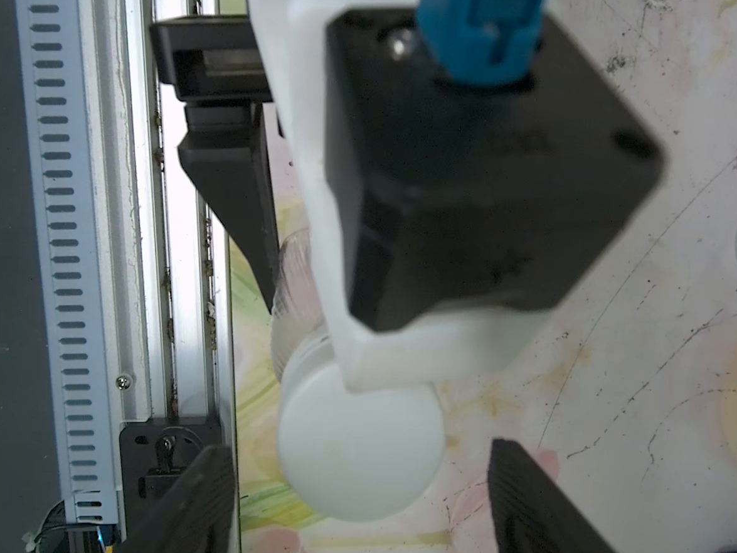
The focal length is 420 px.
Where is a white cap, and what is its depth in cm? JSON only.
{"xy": [360, 444], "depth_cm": 9.3}
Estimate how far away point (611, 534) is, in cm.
33.5
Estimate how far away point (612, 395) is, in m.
0.32
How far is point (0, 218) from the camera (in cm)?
29.1
